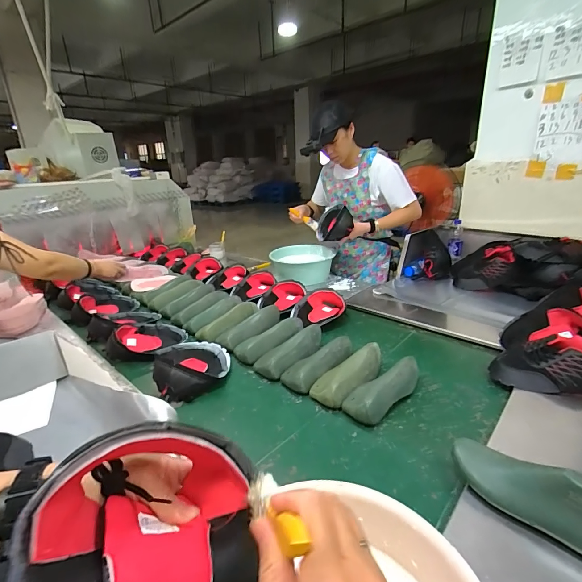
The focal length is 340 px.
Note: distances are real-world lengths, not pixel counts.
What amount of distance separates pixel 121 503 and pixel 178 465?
2.48 inches

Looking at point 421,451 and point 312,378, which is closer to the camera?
point 421,451

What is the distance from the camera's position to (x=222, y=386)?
2.936ft

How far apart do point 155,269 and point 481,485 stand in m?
1.523

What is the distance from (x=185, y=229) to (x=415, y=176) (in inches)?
67.56

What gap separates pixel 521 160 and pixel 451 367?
1.090m

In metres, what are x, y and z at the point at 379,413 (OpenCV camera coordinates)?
(0.200, 0.278, 0.765)

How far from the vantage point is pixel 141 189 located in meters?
2.209

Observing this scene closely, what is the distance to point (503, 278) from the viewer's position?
132.6cm

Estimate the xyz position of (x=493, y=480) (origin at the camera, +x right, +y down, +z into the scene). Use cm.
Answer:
(32.5, 30.5, 54.4)

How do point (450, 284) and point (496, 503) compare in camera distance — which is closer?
point (496, 503)

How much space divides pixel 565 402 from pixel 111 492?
96.0 cm

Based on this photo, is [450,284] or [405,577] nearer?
[405,577]

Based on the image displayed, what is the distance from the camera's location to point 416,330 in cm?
117.0

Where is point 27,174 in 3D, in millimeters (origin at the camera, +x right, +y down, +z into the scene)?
(-1362, -604, 1754)

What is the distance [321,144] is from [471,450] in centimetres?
126.9

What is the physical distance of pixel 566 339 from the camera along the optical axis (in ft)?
2.869

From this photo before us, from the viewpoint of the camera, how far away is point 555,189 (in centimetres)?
140.8

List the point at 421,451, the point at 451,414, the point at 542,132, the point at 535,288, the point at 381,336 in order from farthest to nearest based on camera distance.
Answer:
1. the point at 542,132
2. the point at 535,288
3. the point at 381,336
4. the point at 451,414
5. the point at 421,451

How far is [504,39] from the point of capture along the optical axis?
4.764ft

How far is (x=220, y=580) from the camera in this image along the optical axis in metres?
0.279

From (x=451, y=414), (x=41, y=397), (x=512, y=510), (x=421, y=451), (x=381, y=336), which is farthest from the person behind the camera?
(x=381, y=336)

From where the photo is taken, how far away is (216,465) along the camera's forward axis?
1.059ft
